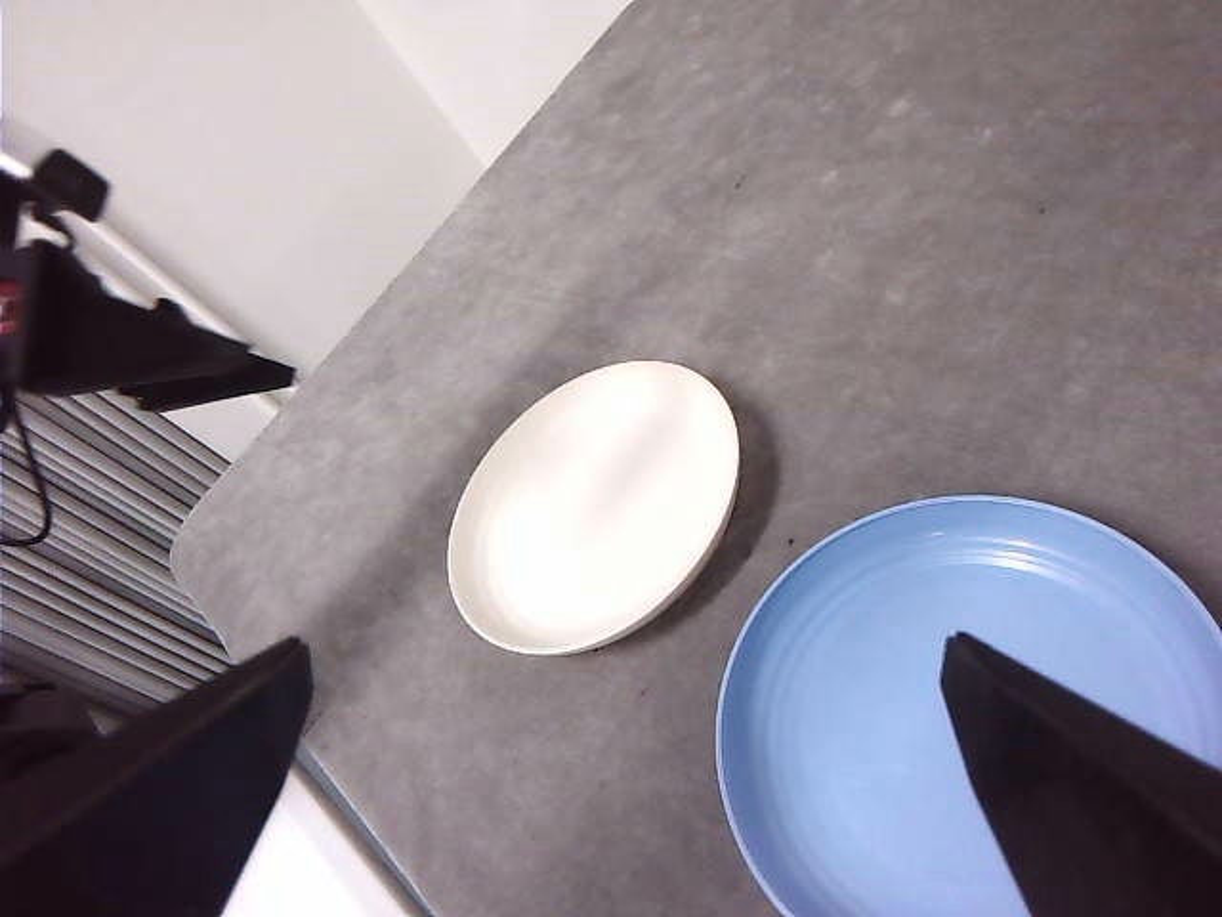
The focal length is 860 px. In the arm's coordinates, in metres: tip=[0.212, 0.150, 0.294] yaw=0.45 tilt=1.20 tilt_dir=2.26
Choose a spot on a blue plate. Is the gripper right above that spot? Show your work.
Blue plate: pixel (869, 688)
Spot straight below the gripper: below the picture
Error right in the picture: about -0.028 m
Error up in the picture: about 0.122 m
Picture right, in the arm's axes = (cos(yaw), sin(yaw)) = (cos(0.45), sin(0.45)) = (0.900, 0.435)
Picture up, in the arm's axes = (-sin(yaw), cos(yaw)) = (-0.435, 0.900)
Move = error right * picture right + error up * picture up = -0.028 * (0.900, 0.435) + 0.122 * (-0.435, 0.900) = (-0.078, 0.098) m
Target = tip + move = (0.212, 0.150) + (-0.078, 0.098) = (0.134, 0.248) m
Length of the move = sqrt((-0.078)^2 + 0.098^2) = 0.125 m
Lined up (within 0.02 m)? 0.125 >= 0.02, so no
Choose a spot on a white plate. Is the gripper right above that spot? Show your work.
White plate: pixel (594, 503)
Spot straight below the gripper: below the picture
Error right in the picture: about -0.168 m
Error up in the picture: about 0.281 m
Picture right, in the arm's axes = (cos(yaw), sin(yaw)) = (cos(0.45), sin(0.45)) = (0.900, 0.435)
Picture up, in the arm's axes = (-sin(yaw), cos(yaw)) = (-0.435, 0.900)
Move = error right * picture right + error up * picture up = -0.168 * (0.900, 0.435) + 0.281 * (-0.435, 0.900) = (-0.273, 0.180) m
Target = tip + move = (0.212, 0.150) + (-0.273, 0.180) = (-0.061, 0.330) m
Length of the move = sqrt((-0.273)^2 + 0.180^2) = 0.327 m
Lined up (within 0.02 m)? 0.327 >= 0.02, so no
